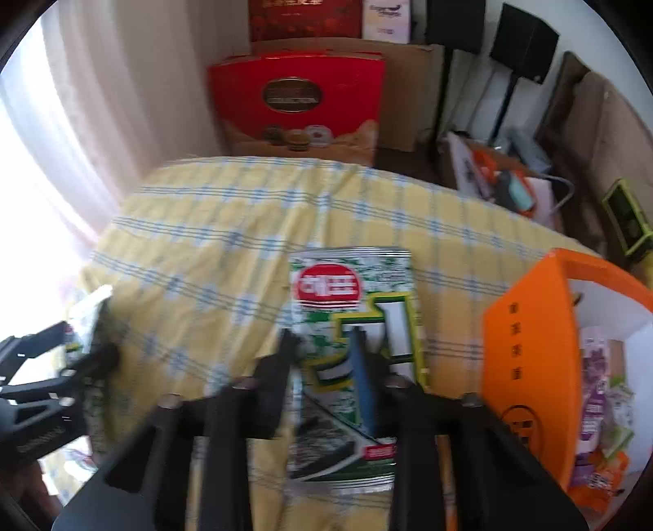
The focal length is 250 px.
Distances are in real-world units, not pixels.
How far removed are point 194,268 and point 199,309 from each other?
3.3cm

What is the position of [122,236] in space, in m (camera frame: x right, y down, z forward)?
(-0.193, -0.034, 0.188)

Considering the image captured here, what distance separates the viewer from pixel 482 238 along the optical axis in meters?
0.17

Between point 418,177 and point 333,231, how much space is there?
40.3 centimetres

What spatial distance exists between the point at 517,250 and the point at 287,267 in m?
0.19

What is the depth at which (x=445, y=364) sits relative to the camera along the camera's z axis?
0.13 m

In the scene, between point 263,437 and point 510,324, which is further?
point 510,324

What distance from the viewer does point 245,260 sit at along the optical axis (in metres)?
0.17

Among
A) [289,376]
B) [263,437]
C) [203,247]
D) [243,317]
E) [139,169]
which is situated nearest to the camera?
[263,437]

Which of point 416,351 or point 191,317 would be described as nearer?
point 416,351

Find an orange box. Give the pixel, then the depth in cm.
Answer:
(526, 351), 8.3 cm

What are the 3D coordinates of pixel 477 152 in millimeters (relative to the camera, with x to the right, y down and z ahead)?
(371, -280, 459)

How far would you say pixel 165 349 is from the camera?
13.2 centimetres

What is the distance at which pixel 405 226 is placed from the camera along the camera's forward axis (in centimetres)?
17.6

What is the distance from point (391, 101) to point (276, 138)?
253 millimetres

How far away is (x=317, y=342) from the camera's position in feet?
0.41

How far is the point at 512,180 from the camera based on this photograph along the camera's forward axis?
416 millimetres

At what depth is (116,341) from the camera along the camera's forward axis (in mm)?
133

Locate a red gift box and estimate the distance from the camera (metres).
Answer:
(302,98), 0.376 metres
